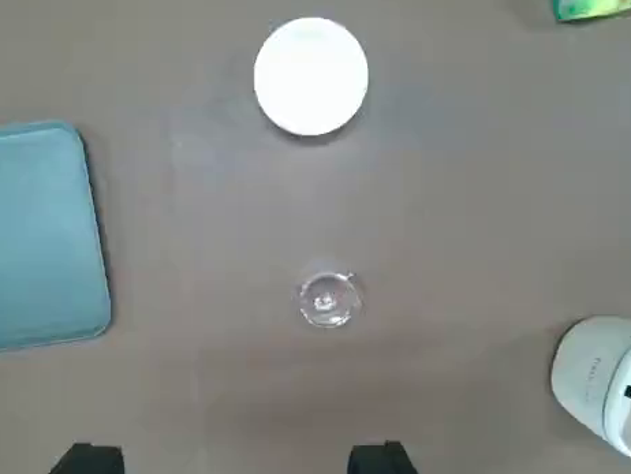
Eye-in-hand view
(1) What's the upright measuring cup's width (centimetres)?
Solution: 7.2 cm.
